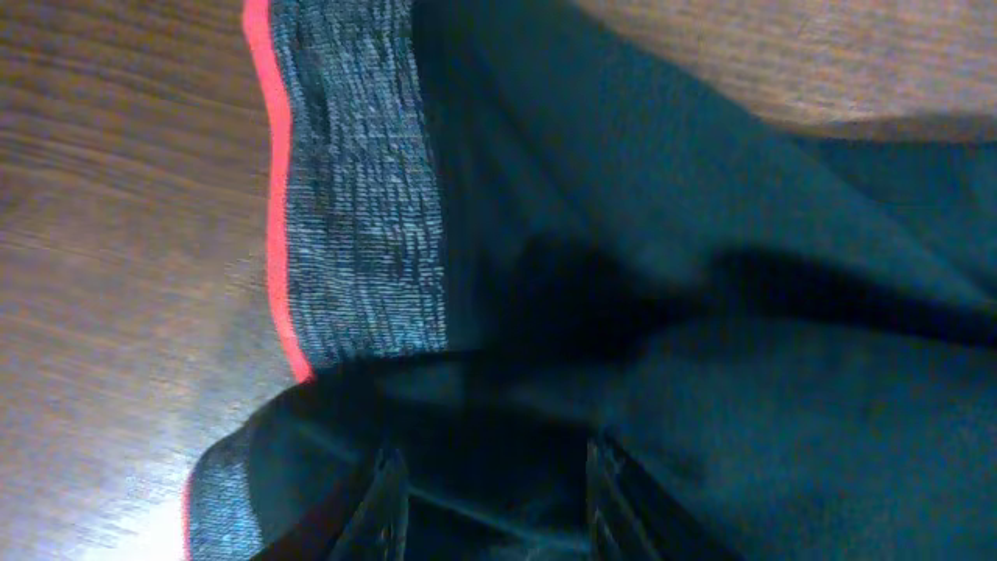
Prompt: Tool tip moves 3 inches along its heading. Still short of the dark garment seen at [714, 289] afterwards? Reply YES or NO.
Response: NO

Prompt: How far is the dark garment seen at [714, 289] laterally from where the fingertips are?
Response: Approximately 53 millimeters right.

